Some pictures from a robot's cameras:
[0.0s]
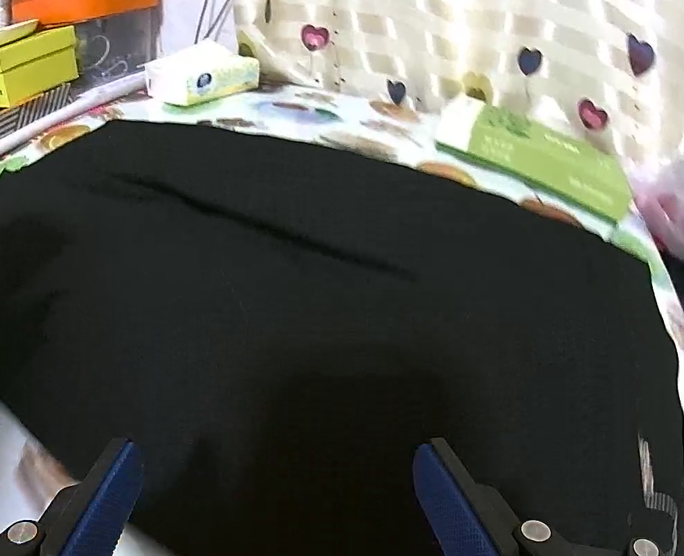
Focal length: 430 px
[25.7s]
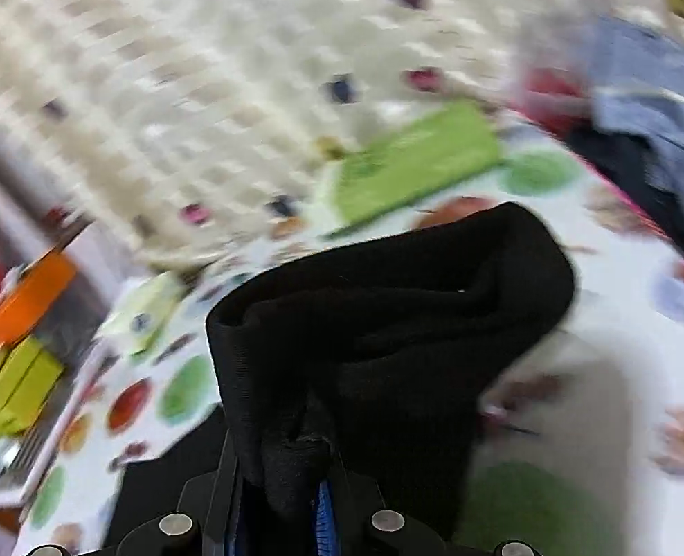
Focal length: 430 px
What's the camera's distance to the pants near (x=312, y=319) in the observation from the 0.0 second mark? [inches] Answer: 8.8 inches
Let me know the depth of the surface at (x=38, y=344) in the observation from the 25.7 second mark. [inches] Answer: 25.8 inches
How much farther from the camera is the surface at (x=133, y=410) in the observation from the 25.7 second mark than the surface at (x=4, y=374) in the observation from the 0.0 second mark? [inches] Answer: 11.3 inches
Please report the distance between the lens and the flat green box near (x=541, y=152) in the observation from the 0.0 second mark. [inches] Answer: 16.5 inches
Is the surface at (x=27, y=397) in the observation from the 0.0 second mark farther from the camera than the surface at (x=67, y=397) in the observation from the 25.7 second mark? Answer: Nope
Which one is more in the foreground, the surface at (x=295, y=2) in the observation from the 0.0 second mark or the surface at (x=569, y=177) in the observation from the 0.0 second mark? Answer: The surface at (x=569, y=177) in the observation from the 0.0 second mark
